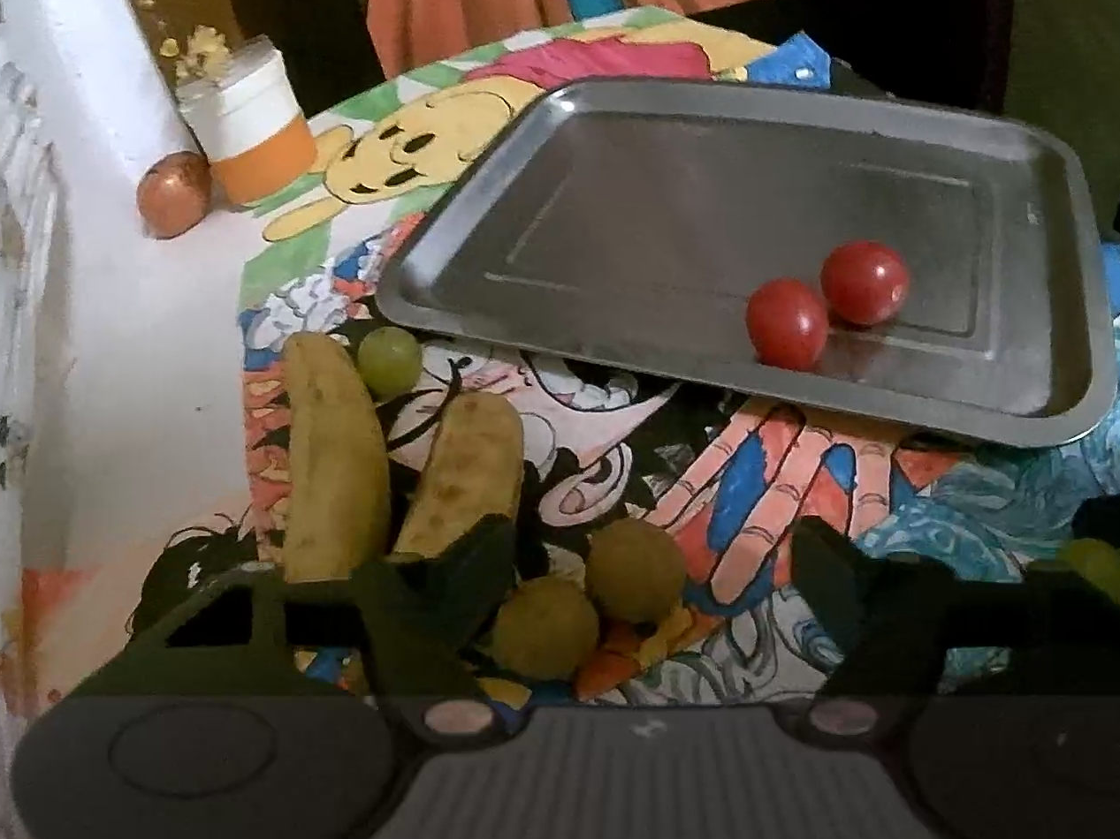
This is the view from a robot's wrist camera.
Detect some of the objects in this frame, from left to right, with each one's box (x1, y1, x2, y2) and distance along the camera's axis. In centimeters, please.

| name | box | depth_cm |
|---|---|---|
| brown onion | [136, 151, 212, 239] | 36.7 |
| white and orange jar | [177, 37, 316, 206] | 35.3 |
| yellow banana | [283, 332, 390, 582] | 17.0 |
| metal tray | [378, 79, 1116, 447] | 28.4 |
| brown round fruit | [490, 576, 600, 681] | 14.6 |
| brown round fruit | [586, 518, 687, 624] | 15.5 |
| red cherry tomato | [746, 279, 828, 371] | 20.2 |
| red cherry tomato | [820, 241, 910, 326] | 20.9 |

